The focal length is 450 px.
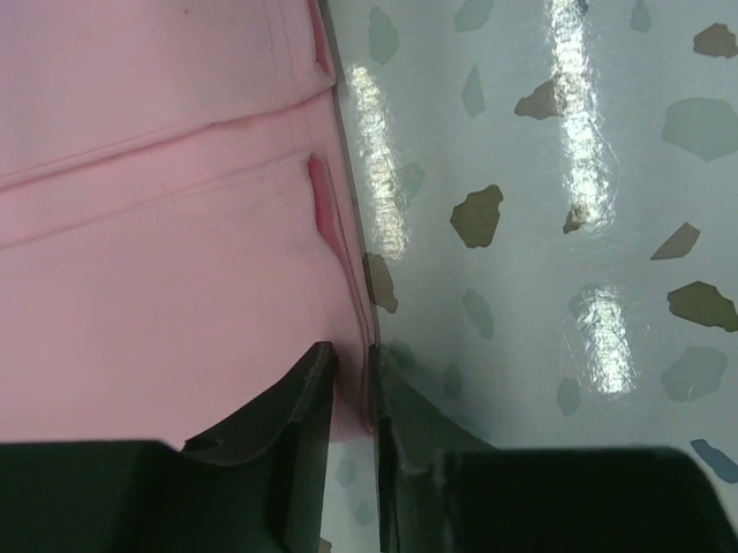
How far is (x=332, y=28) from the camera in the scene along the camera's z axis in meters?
0.14

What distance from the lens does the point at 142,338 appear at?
0.17m

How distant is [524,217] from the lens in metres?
0.14

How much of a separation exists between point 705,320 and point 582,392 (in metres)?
0.04

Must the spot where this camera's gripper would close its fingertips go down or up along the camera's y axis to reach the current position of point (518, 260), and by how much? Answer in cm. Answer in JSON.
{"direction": "up", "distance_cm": 3.0}

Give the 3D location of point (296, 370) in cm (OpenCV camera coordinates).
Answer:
(-2.0, 2.3, 11.6)

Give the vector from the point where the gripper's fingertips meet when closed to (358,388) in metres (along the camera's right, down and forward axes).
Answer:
(0.002, 0.013, 0.005)

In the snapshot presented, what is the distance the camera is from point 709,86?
12.1 centimetres

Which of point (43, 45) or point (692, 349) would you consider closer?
point (692, 349)

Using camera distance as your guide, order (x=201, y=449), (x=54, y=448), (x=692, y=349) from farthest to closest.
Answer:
(x=692, y=349) → (x=201, y=449) → (x=54, y=448)

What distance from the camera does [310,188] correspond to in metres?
0.15

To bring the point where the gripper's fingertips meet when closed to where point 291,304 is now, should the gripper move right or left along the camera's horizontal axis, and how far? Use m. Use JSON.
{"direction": "left", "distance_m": 0.021}

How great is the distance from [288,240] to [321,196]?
0.02 m

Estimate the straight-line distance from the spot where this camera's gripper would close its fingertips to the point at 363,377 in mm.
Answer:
10

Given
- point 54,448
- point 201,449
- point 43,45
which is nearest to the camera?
point 54,448

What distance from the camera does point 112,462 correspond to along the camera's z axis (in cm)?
3.3

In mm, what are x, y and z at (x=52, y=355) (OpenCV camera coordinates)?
(-136, 32, 187)

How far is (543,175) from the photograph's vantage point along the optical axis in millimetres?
133

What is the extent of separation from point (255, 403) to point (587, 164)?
11.2 centimetres

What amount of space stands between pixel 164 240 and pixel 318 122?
7.2cm

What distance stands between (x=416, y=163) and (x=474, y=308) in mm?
49

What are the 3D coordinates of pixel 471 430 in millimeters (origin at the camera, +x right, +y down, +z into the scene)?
(31, 49, 147)

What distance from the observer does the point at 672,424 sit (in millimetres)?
132

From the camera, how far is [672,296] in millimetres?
129

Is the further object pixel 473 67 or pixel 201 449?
pixel 473 67

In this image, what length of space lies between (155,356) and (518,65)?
16.3 cm

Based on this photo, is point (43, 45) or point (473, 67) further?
point (43, 45)
